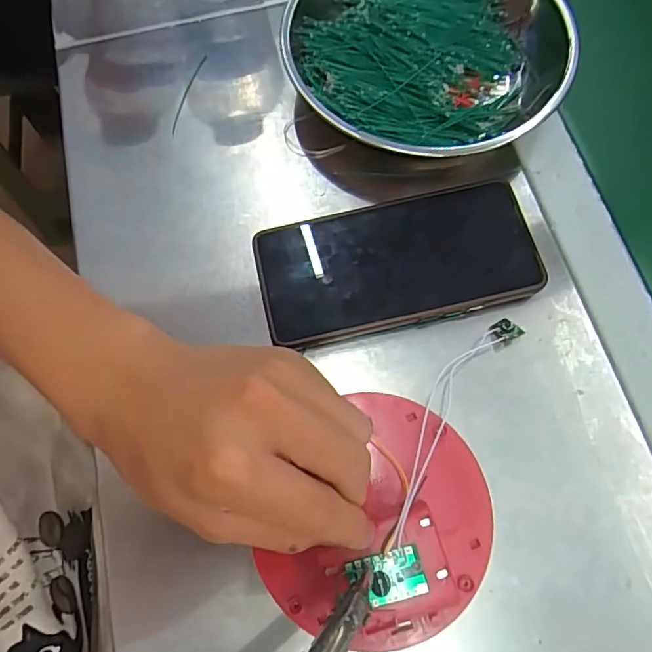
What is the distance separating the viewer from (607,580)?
249 mm

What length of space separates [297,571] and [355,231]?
189 mm

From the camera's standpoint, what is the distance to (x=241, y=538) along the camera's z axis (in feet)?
0.690

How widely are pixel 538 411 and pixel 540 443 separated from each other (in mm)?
17

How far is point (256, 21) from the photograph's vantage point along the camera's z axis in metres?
0.432

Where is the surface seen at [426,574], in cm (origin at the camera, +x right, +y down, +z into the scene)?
(4.7, 11.6, 23.0)

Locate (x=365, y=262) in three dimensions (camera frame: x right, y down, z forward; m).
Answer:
(0.023, -0.038, 0.295)

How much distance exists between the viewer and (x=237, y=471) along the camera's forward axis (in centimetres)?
17.2

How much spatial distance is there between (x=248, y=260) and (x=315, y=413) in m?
0.142

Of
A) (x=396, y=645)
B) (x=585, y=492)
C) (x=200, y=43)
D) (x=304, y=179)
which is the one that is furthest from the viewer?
(x=200, y=43)

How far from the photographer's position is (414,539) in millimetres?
235

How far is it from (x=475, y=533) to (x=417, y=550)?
37 millimetres

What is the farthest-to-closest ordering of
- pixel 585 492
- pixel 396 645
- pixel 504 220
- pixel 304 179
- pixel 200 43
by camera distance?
1. pixel 200 43
2. pixel 304 179
3. pixel 504 220
4. pixel 585 492
5. pixel 396 645

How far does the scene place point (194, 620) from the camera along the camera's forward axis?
0.561 meters

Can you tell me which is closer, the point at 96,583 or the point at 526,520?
the point at 526,520

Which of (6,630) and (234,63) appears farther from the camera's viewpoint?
(234,63)

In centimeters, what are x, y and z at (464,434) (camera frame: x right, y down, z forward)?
(7.6, 5.9, 26.9)

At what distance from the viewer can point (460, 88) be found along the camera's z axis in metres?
0.344

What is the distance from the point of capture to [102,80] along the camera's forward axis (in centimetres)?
51.1

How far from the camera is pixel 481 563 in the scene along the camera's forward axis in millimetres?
246

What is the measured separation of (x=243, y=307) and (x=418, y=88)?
7.19 inches

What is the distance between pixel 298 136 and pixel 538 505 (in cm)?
27.0

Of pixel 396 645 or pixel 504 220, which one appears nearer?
pixel 396 645
